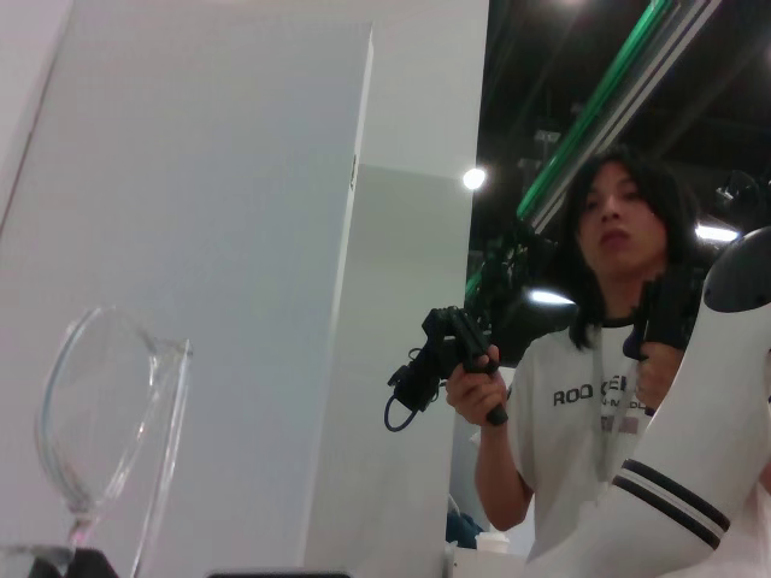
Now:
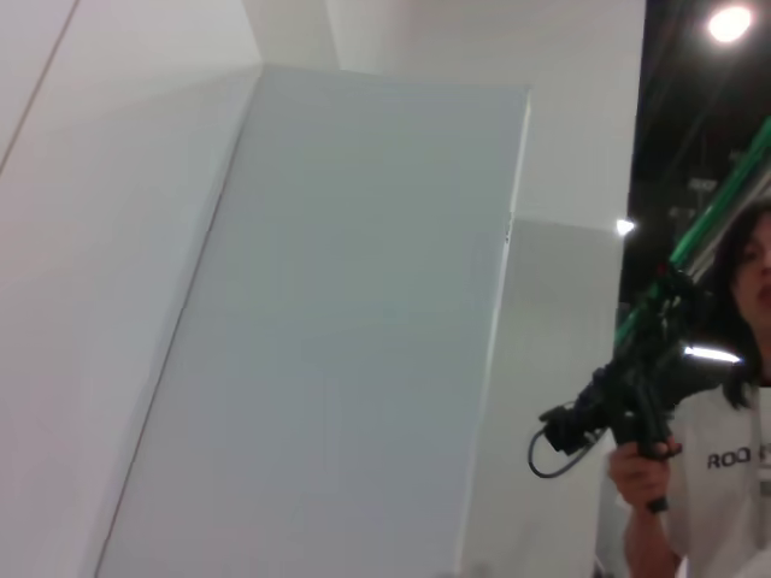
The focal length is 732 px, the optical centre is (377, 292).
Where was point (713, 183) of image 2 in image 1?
[557, 135]
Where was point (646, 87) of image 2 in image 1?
[495, 39]
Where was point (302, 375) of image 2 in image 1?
[132, 334]
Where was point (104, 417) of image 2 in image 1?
out of view
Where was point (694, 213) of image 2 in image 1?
[540, 164]
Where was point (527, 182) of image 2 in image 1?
[380, 130]
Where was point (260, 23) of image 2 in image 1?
out of view
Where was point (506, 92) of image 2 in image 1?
[348, 28]
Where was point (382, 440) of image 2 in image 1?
[223, 399]
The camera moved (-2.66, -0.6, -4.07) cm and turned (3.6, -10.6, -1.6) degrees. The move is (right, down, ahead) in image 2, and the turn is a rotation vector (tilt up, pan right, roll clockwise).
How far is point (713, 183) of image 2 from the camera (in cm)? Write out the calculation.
In image 1: (557, 135)
Lens distortion: small
Corrected for the turn = (557, 135) rotated by (-3.6, 10.6, 1.6) degrees = (710, 181)
Parallax in x = 710 - 713 = -3 px, too small to triangulate
Estimated depth ≈ 467.9 cm
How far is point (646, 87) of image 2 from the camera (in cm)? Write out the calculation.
In image 1: (495, 39)
Lens distortion: small
Corrected for the turn = (495, 39) rotated by (-3.6, 10.6, 1.6) degrees = (643, 84)
Parallax in x = 643 - 646 = -3 px, too small to triangulate
Estimated depth ≈ 423.1 cm
